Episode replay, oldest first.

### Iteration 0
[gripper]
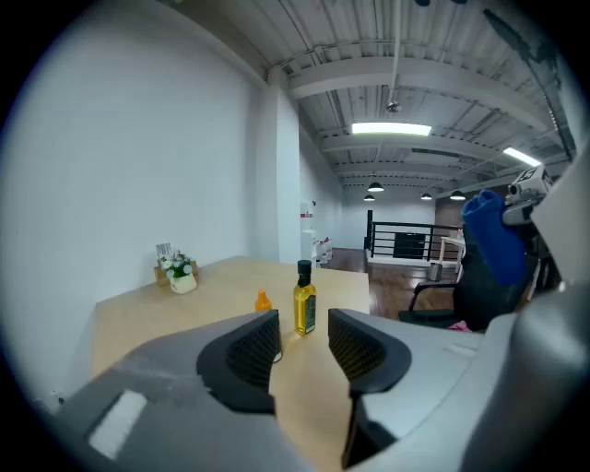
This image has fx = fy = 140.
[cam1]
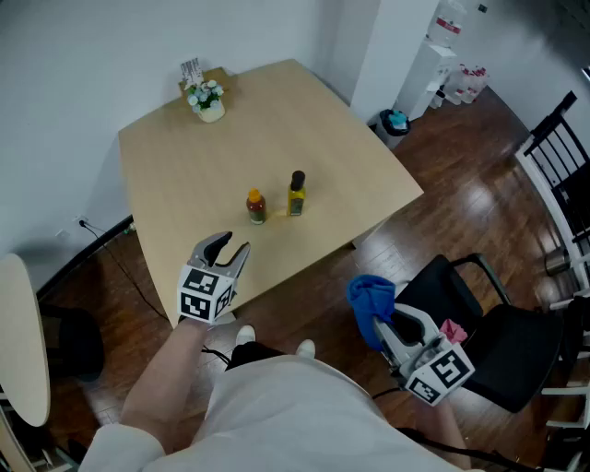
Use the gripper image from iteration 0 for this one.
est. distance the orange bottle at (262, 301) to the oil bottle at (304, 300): 0.10 m
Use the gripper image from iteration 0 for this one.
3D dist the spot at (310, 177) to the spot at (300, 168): 0.43 m

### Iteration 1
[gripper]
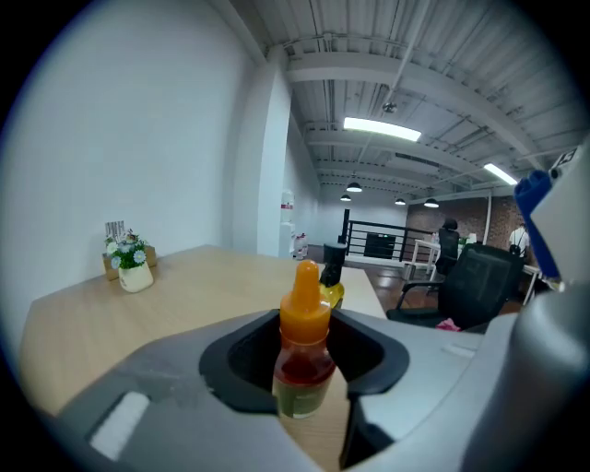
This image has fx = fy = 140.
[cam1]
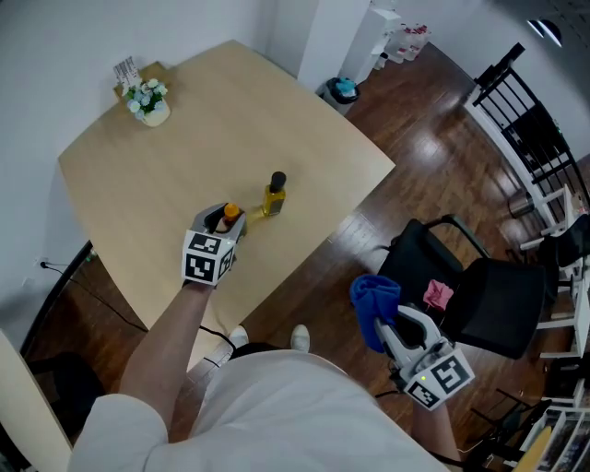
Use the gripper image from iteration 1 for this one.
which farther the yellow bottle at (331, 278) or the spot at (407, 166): the spot at (407, 166)
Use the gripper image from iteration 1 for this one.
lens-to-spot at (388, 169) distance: 3.58 m
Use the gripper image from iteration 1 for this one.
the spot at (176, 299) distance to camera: 0.30 m
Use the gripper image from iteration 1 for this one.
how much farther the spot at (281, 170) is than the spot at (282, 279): 0.89 m
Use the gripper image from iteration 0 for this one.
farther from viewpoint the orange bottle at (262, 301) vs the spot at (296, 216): the spot at (296, 216)
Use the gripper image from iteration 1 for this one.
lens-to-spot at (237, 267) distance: 0.56 m
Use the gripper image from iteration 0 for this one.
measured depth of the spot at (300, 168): 2.24 m
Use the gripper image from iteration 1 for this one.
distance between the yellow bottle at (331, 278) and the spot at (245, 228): 1.06 m
